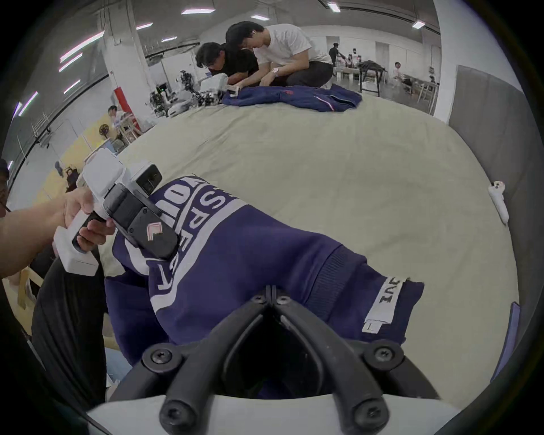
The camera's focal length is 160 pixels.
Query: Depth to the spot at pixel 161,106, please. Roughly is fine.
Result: The spot at pixel 161,106 sits about 246 centimeters away.
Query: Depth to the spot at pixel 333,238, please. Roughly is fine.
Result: The spot at pixel 333,238 sits about 17 centimeters away.
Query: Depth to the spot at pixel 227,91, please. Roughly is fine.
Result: The spot at pixel 227,91 sits about 72 centimeters away.
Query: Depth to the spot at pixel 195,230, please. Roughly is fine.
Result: The spot at pixel 195,230 sits about 14 centimeters away.
